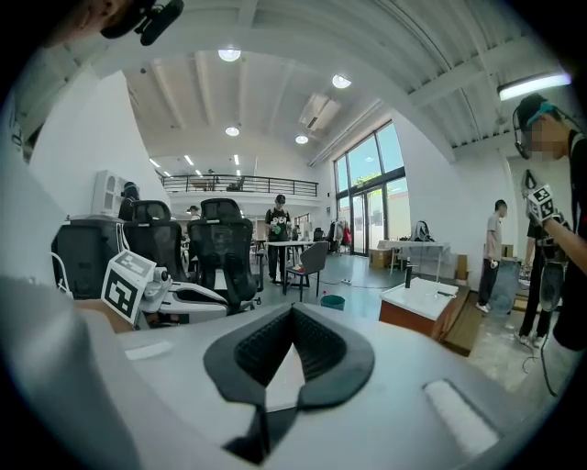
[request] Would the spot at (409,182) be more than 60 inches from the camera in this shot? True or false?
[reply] True
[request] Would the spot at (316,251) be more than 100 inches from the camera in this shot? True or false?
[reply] False
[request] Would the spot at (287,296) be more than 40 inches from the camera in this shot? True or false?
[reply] True
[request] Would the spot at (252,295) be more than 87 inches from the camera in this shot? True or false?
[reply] False
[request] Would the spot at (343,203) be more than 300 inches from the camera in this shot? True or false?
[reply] False
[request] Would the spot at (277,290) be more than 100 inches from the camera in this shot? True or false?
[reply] False
